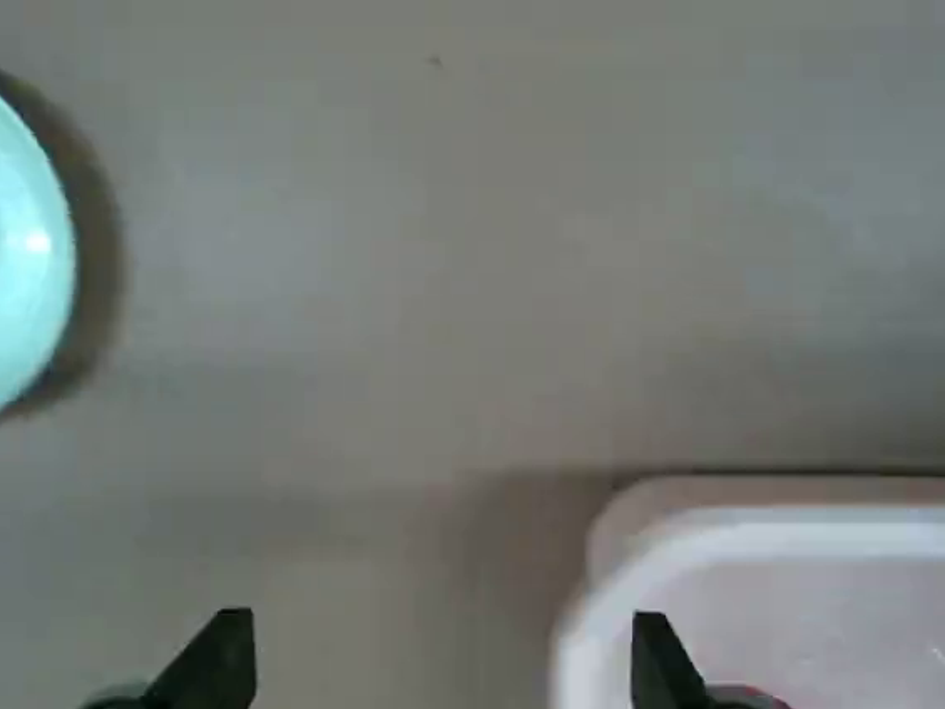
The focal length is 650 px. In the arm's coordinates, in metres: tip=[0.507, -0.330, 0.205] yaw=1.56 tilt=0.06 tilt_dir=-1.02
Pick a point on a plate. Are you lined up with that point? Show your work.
Plate: pixel (7, 226)
Going straight down, the gripper lands at: (490, 443)
Error right in the picture ≈ -0.260 m
Error up in the picture ≈ 0.120 m
Picture right, in the arm's axes = (cos(yaw), sin(yaw)) = (cos(1.56), sin(1.56)) = (0.011, 1.000)
Picture up, in the arm's axes = (-sin(yaw), cos(yaw)) = (-1.000, 0.011)
Move = error right · picture right + error up · picture up = -0.260 · (0.011, 1.000) + 0.120 · (-1.000, 0.011) = (-0.123, -0.259) m
New position = tip + move = (0.507, -0.330) + (-0.123, -0.259) = (0.384, -0.589) m
Distance to move = √((-0.123)² + (-0.259)²) = 0.287 m
Lined up (within 0.02 m)? 0.287 ≥ 0.02, so no
